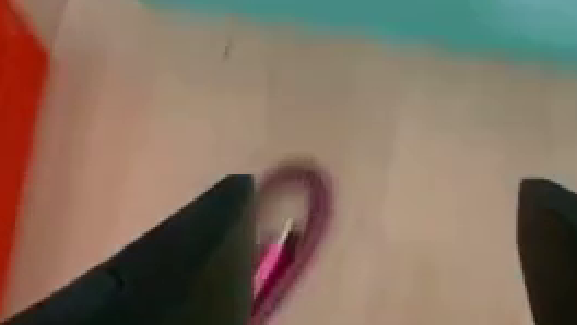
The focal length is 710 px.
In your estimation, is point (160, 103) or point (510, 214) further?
point (160, 103)

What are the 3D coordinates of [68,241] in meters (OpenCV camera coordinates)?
(-0.077, 0.027, 0.253)

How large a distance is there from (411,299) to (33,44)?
0.162 meters

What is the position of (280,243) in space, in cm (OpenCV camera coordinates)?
(-0.2, 2.6, 23.3)

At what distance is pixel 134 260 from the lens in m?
0.078

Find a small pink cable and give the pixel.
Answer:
(278, 230)

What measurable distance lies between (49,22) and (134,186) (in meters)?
0.082

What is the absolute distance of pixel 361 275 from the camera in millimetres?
225

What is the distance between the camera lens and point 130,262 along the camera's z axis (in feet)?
0.254

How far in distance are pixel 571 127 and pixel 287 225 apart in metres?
0.095

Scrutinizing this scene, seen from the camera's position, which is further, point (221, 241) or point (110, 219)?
point (110, 219)

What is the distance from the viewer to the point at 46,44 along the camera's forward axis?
0.278m

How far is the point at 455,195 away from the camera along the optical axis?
0.735 ft

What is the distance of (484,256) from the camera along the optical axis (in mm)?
217

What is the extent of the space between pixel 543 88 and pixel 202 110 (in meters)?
0.117

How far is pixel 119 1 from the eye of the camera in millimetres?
275

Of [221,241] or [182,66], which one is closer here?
[221,241]

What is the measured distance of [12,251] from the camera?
0.255 metres
